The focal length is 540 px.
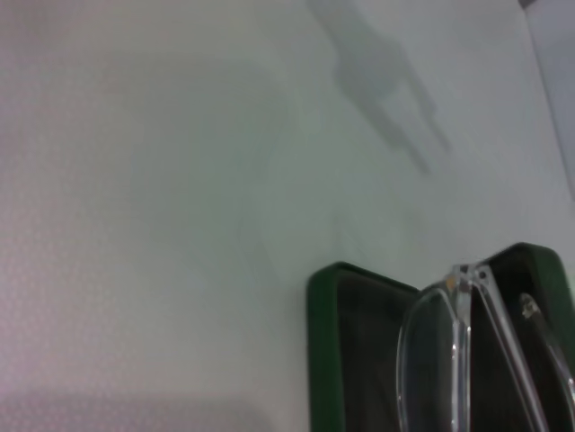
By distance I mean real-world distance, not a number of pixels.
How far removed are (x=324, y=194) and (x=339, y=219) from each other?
1.4cm

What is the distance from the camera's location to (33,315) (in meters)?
0.146

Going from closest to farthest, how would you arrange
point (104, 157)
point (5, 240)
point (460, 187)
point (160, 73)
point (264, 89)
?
point (5, 240) < point (104, 157) < point (160, 73) < point (264, 89) < point (460, 187)

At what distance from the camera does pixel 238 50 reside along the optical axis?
25.6 centimetres

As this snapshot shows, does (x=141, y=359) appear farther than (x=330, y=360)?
No

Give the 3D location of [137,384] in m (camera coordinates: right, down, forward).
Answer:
(-0.045, 0.048, 0.159)

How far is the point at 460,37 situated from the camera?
49.0 cm

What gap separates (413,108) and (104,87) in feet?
0.755

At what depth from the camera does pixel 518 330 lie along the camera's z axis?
18.8 cm

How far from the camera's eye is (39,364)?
142 mm

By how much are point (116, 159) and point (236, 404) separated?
3.57 inches

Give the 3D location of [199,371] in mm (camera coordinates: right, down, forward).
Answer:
(-30, 49, 175)

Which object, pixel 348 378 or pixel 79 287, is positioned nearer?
pixel 79 287

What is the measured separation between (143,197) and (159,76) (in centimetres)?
5.5

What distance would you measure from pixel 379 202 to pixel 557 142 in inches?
13.60

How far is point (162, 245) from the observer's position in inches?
7.22

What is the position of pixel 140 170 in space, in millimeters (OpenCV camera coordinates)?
(-53, -16, 189)

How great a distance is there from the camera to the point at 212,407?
174 mm

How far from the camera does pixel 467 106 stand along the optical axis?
434 mm

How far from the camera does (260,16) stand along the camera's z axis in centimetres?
28.1

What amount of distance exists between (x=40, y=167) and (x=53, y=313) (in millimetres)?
44

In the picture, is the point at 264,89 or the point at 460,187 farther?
the point at 460,187

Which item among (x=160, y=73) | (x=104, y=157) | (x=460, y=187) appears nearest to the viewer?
(x=104, y=157)
